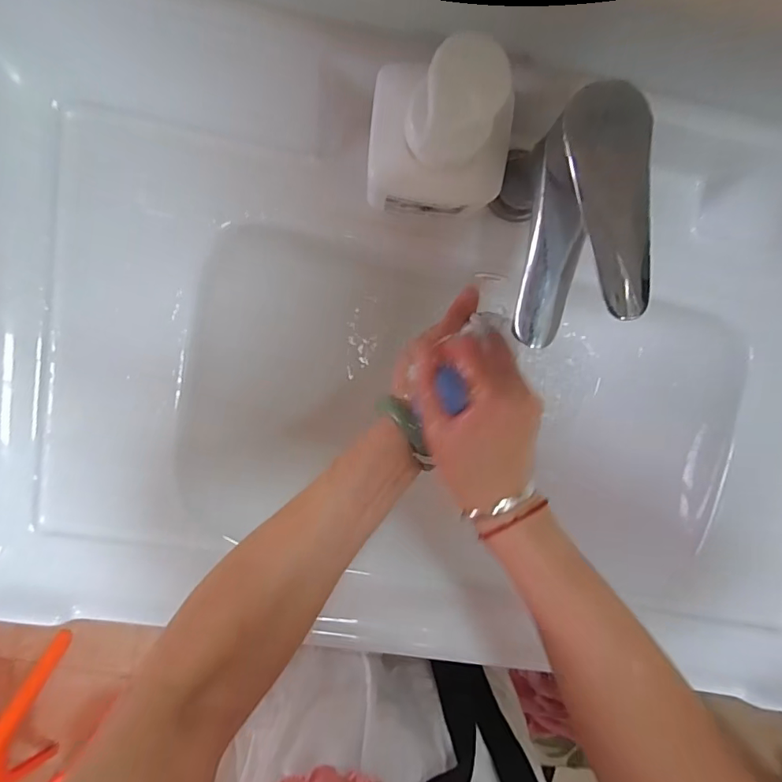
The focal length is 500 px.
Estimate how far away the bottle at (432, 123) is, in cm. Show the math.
Endpoints: (454, 34), (453, 212)
True size ≈ 9.9 cm
Size in pixels = sqrt((454 - 453)^2 + (212 - 34)^2) = 178 px
Depth = focal length * true size / size in pixels = 500 * 9.9 / 178 = 27.8 cm
